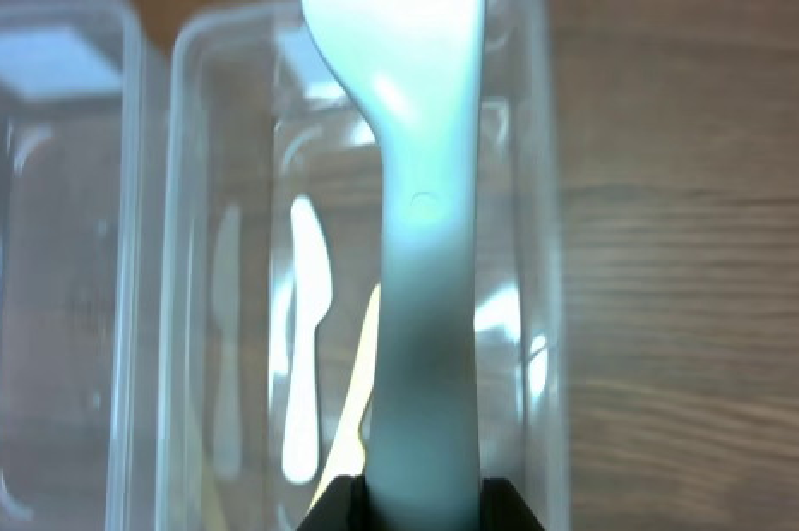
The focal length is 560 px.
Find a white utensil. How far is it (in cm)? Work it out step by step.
Location: (309, 242)
Edges: (303, 484), (312, 206)
Size in pixels = sqrt((312 - 303)^2 + (484 - 206)^2) = 278 px
Real size: about 17.7 cm
Distance = focal length * real size / size in pixels = 560 * 17.7 / 278 = 35.7 cm
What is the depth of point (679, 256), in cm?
32.7
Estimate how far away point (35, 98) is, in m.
0.382
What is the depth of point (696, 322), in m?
0.322
